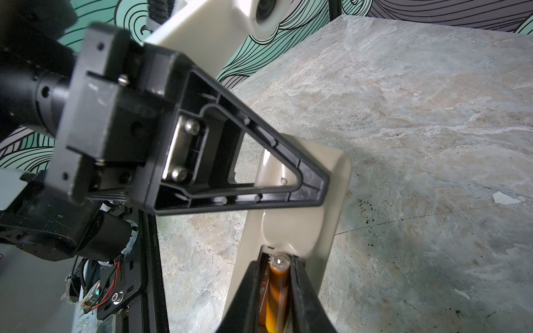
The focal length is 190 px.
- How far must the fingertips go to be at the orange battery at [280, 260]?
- 0.6 in.
